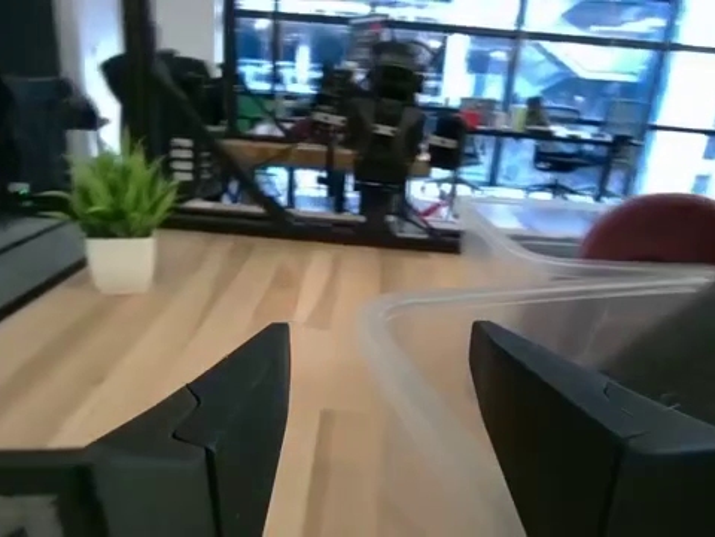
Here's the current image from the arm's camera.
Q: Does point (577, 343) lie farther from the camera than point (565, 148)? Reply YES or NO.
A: NO
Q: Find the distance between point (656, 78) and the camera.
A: approx. 12.6ft
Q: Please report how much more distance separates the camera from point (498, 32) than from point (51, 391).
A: approx. 11.1ft
